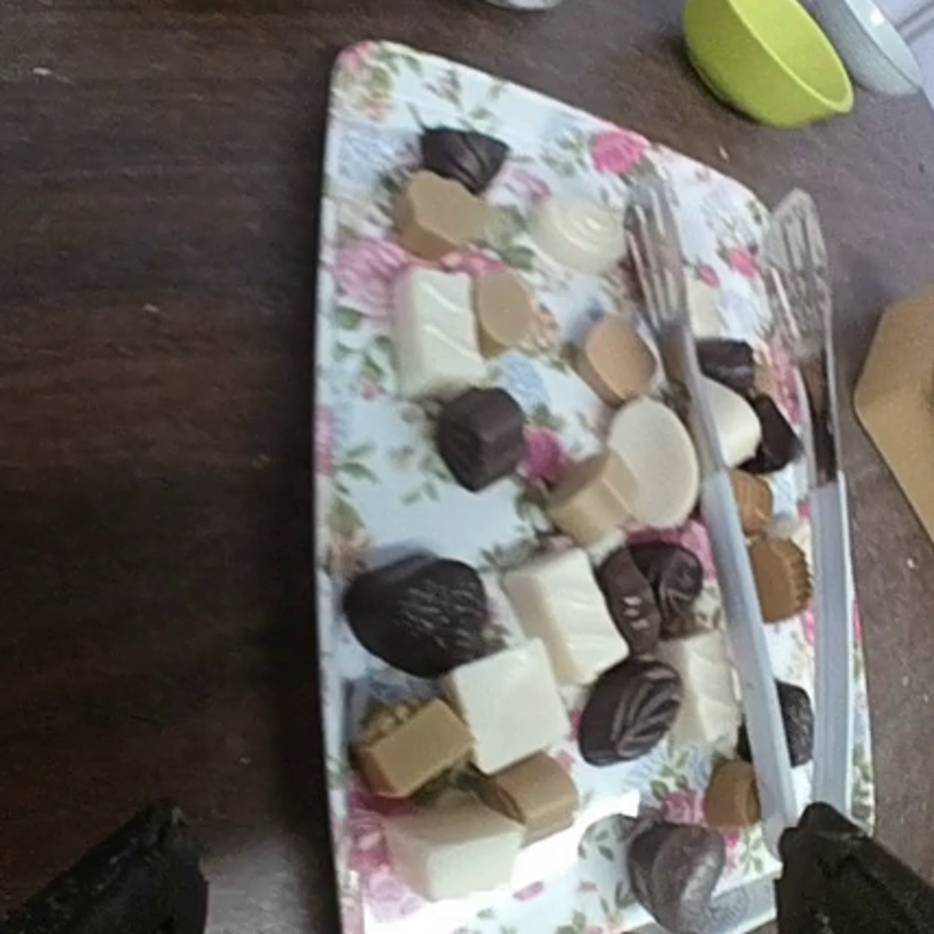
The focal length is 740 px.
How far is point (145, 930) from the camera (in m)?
0.077
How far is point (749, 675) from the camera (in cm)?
20.4
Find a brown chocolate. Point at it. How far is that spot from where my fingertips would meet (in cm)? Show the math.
Where the fingertips would meet: at (491, 853), depth ≈ 9.3 cm
Brown chocolate: at (444, 217), depth ≈ 20.7 cm
Ahead = object depth − fingertip depth = 20.7 − 9.3 = 11.4 cm
Right of the fingertips ≈ -1.3 cm
Down from the fingertips ≈ -12.8 cm
Total distance = √(ahead² + right² + down²) = √(11.4² + (-1.3)² + (-12.8)²) = 17.2 cm
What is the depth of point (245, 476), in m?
0.176
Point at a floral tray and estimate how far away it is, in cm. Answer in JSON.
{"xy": [568, 915], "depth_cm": 18.3}
